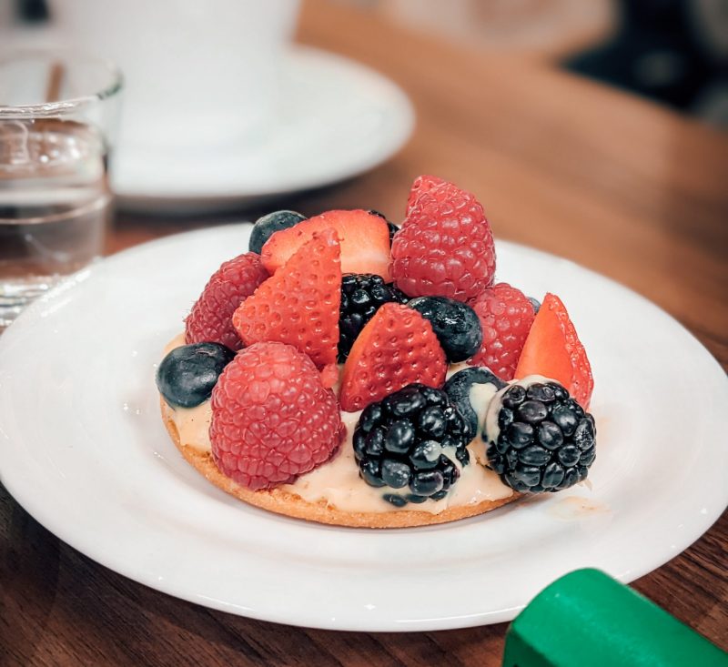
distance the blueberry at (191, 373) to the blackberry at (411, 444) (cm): 4.8
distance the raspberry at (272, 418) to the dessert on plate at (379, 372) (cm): 2.3
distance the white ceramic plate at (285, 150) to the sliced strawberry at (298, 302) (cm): 16.4
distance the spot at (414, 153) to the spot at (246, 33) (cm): 7.1
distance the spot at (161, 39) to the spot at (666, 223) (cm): 15.1
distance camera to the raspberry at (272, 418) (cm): 25.9
